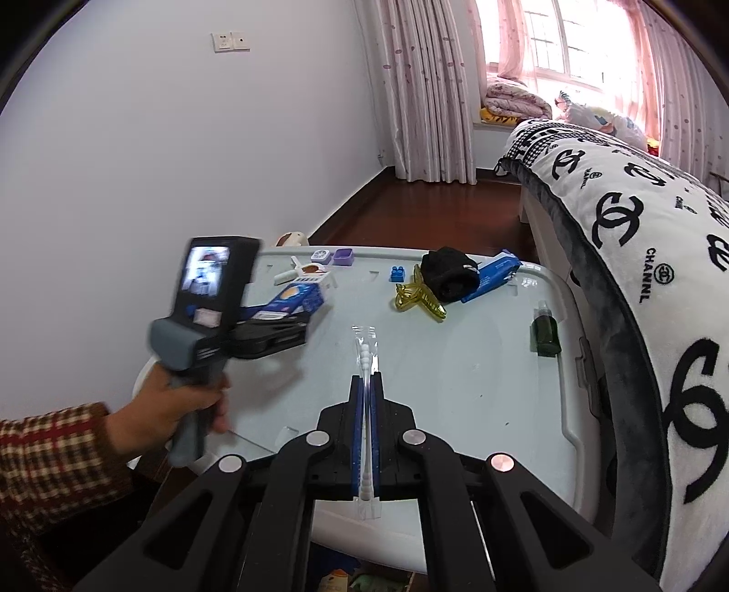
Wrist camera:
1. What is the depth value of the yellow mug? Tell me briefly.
This image doesn't seem to have a yellow mug in it.
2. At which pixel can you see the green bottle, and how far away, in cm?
(545, 328), 29.6 centimeters
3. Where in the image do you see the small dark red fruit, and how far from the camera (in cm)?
This image doesn't seem to have a small dark red fruit in it.
